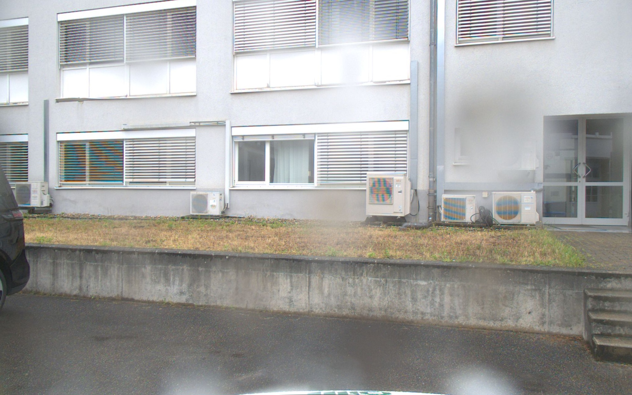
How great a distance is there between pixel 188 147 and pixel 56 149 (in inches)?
158

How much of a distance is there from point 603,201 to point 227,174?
33.1 ft

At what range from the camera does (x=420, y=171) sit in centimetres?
1141

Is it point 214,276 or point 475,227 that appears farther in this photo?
point 475,227

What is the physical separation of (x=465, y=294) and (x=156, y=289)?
13.0ft

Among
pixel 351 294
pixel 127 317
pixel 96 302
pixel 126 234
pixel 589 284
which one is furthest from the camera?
pixel 126 234

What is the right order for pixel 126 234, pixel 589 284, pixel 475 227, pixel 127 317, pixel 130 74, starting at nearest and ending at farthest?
pixel 589 284
pixel 127 317
pixel 126 234
pixel 475 227
pixel 130 74

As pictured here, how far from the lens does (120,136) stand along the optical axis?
13.7 metres

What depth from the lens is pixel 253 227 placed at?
1074cm

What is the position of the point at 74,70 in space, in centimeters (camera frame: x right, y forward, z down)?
(-670, 1441, -321)

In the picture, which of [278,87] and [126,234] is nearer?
[126,234]

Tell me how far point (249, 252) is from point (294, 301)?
0.97 metres

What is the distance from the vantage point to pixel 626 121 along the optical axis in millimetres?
11686

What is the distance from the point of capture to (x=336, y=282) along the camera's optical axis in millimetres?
6335

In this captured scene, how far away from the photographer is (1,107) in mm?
15192

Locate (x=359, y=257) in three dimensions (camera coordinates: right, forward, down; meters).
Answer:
(0.48, 6.61, 0.74)

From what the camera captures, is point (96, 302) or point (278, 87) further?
point (278, 87)

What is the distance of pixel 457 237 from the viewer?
8.64m

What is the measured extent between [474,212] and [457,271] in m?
5.03

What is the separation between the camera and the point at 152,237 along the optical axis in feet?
28.7

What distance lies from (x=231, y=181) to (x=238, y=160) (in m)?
0.54

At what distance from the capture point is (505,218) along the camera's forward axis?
10.5m

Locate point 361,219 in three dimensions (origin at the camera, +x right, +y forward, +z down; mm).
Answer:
(905, 11818, 539)
